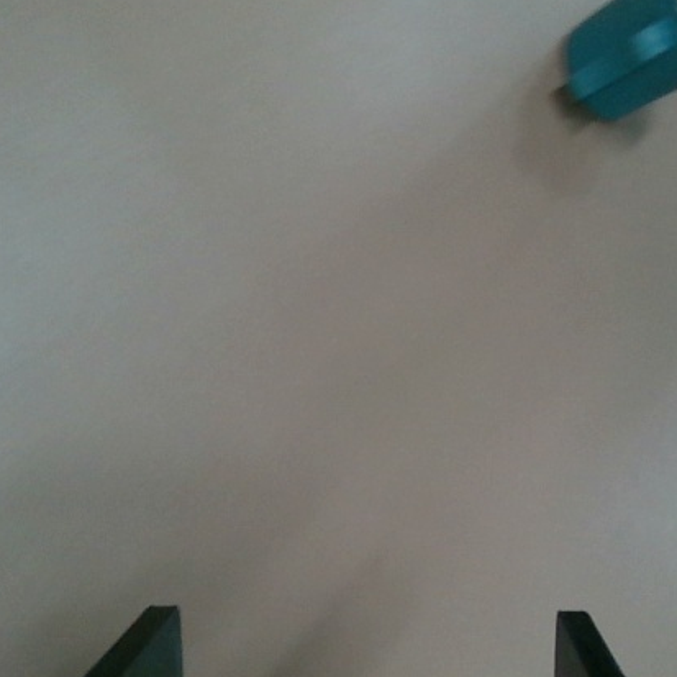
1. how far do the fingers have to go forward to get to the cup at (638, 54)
27.3 cm
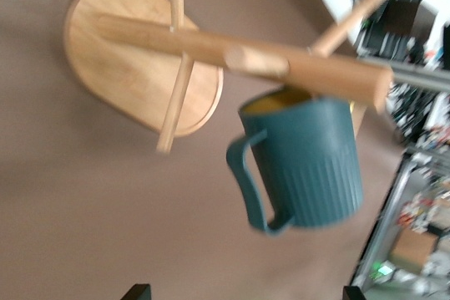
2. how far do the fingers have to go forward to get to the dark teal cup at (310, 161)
5.5 cm
